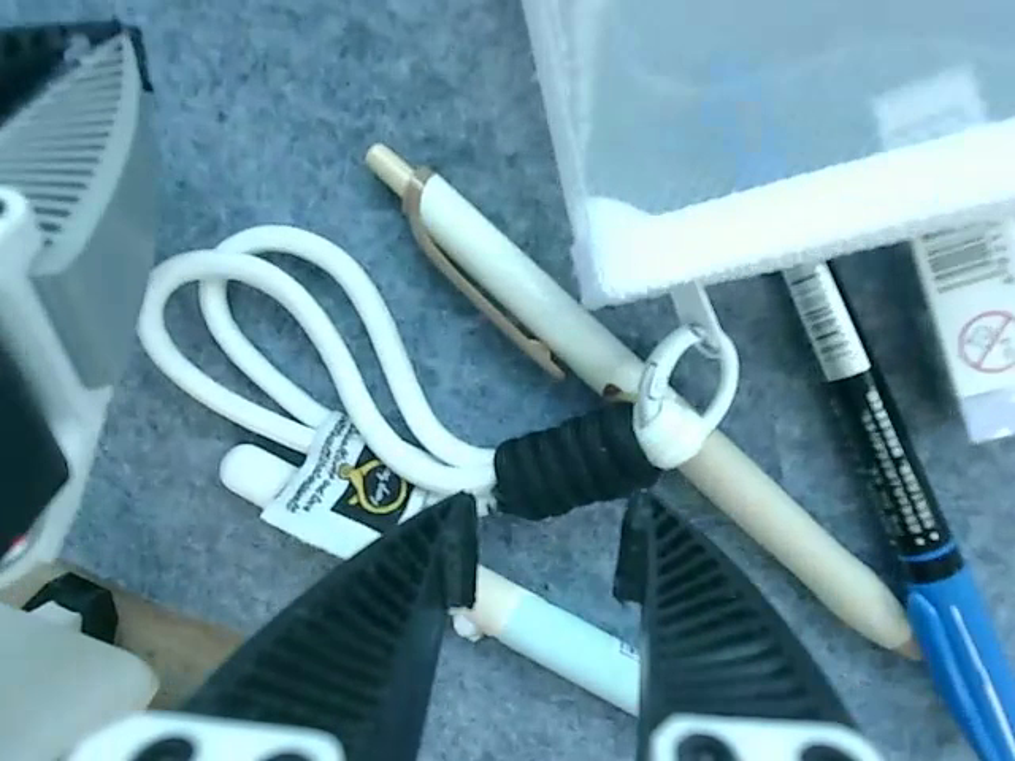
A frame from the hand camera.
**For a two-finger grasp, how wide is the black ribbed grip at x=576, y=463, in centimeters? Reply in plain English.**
About 1.7 cm, judging by the image.

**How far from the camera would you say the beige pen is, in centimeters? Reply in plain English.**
It's roughly 14.8 cm from the lens.

